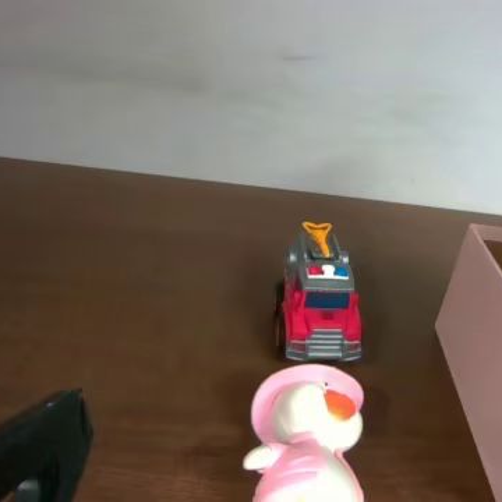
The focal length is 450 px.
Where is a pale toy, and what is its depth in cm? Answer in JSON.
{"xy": [310, 396], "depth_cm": 25.2}
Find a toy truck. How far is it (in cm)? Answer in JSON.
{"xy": [315, 307], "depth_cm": 31.9}
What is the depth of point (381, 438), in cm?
29.4
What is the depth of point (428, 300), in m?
0.436
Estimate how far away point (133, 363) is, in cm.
32.6
